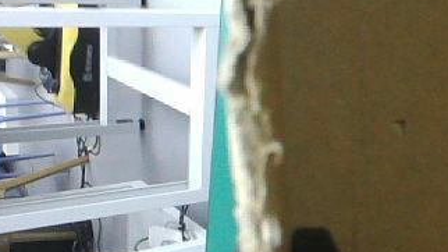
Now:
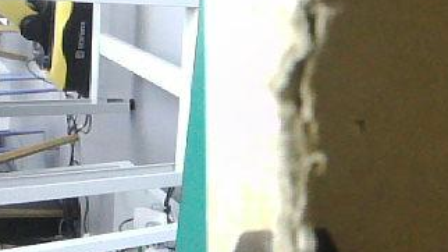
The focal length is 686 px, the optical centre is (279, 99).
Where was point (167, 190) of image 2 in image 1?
[181, 207]
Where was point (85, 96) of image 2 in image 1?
[94, 118]
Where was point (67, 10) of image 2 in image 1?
[74, 35]
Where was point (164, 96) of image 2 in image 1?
[174, 115]
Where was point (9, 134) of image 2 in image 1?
[19, 159]
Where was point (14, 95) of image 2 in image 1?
[23, 120]
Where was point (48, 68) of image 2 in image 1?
[56, 92]
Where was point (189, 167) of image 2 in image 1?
[210, 186]
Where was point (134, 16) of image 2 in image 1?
[141, 38]
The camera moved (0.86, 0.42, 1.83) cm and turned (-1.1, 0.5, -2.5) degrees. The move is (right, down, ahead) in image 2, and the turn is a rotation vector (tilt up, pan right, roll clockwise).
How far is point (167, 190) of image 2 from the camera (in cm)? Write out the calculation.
In image 1: (181, 207)
Lens distortion: small
With the camera's turn undone = (181, 207) rotated by (1.1, -0.5, 2.5) degrees = (171, 189)
Shift in x = 171 - 167 = 4 px, too small to triangulate
Estimated depth ≈ 253.0 cm
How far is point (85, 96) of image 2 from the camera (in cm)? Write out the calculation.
In image 1: (94, 118)
Lens distortion: small
With the camera's turn undone = (94, 118) rotated by (1.1, -0.5, 2.5) degrees = (87, 97)
Shift in x = 87 - 85 = 2 px, too small to triangulate
Estimated depth ≈ 346.3 cm
